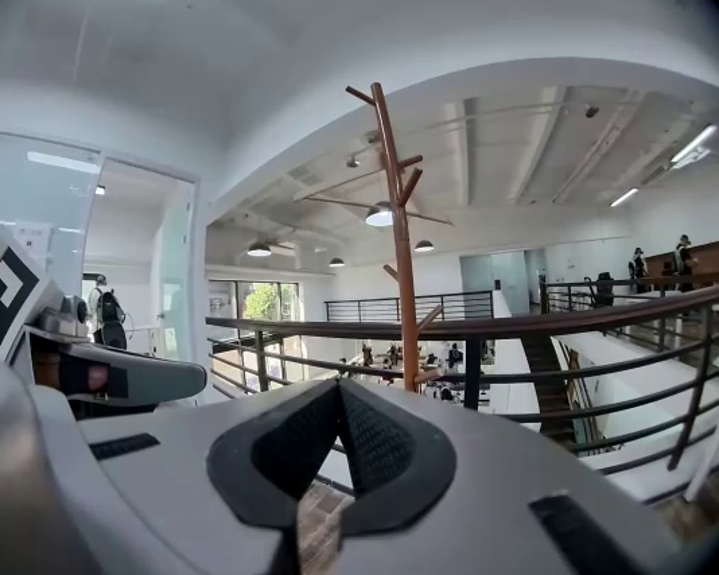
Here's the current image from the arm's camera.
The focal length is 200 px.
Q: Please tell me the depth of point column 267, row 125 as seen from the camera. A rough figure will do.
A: About 135 cm.
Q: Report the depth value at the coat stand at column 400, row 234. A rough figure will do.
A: About 44 cm.
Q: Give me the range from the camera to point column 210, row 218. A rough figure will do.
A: About 195 cm.
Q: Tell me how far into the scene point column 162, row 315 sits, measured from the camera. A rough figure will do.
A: About 180 cm.
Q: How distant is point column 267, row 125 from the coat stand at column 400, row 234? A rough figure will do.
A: About 179 cm.
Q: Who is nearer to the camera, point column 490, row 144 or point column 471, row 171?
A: Point column 490, row 144.
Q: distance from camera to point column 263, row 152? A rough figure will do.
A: About 132 cm.
